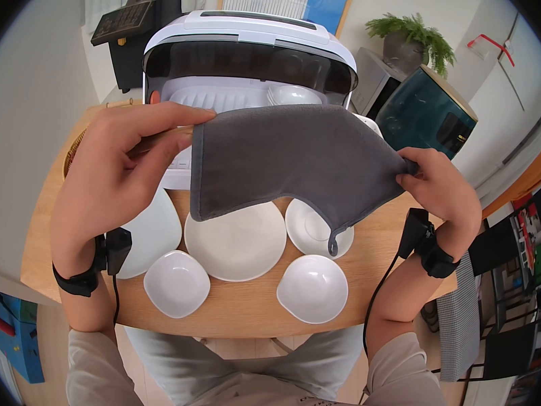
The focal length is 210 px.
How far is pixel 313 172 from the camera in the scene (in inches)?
10.18

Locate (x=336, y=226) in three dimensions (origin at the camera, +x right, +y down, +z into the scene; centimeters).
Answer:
(10.6, 3.7, 32.3)

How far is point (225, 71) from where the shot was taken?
0.47m

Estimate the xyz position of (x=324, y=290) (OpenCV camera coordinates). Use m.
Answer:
(0.087, 0.139, 0.304)

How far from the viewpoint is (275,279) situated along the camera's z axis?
1.101 feet

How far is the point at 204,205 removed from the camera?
0.615 feet

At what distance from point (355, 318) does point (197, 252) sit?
0.31 m

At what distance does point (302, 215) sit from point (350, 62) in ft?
0.98

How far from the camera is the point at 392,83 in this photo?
22.48 inches

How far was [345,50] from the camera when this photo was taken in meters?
0.26

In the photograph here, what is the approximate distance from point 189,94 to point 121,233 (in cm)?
41.3

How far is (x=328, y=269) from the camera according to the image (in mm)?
316

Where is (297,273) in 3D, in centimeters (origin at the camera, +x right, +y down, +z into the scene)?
(4.2, 10.8, 30.7)

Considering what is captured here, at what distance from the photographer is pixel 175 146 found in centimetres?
14.0

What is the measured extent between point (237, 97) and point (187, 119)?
39.4 centimetres

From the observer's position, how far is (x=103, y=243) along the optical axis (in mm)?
169

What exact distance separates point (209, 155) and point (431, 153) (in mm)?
230
